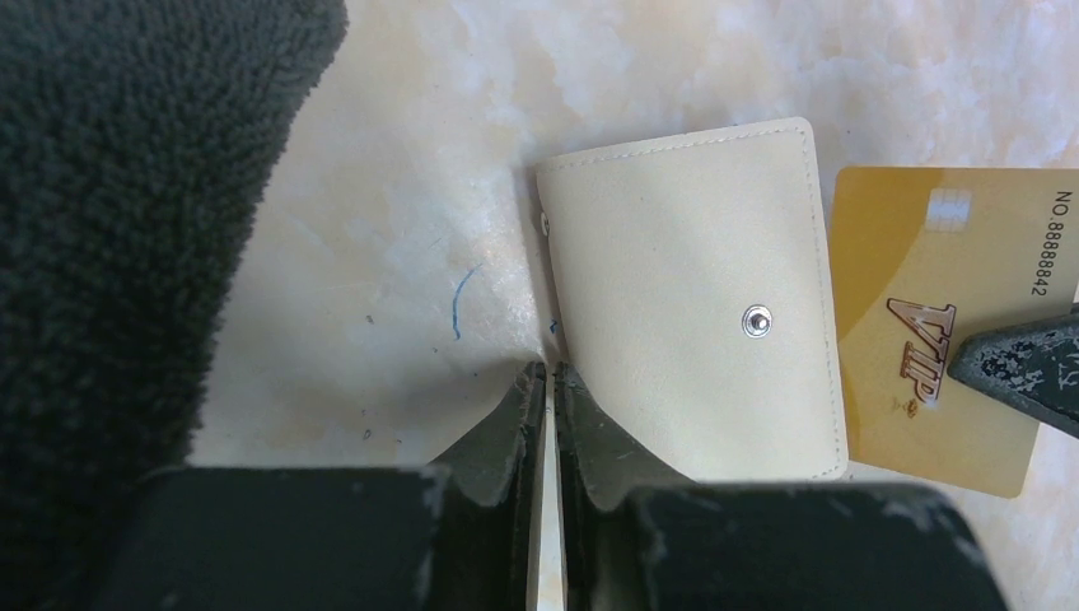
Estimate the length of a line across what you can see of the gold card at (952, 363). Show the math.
Actual span ≈ 8.5 cm
Edge pixels: (951, 483), (955, 170)
Span in the image = sqrt((955 - 951)^2 + (483 - 170)^2) = 313 px
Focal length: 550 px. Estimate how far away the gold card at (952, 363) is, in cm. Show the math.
Distance from the camera = focal length * actual span / span in the image = 550 * 8.5 / 313 = 14.9 cm
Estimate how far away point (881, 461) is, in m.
0.159
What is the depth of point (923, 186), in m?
0.144
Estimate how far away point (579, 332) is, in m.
0.147
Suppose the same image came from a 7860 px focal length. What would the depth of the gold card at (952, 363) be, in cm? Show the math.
Distance from the camera = focal length * actual span / span in the image = 7860 * 8.5 / 313 = 213.5 cm
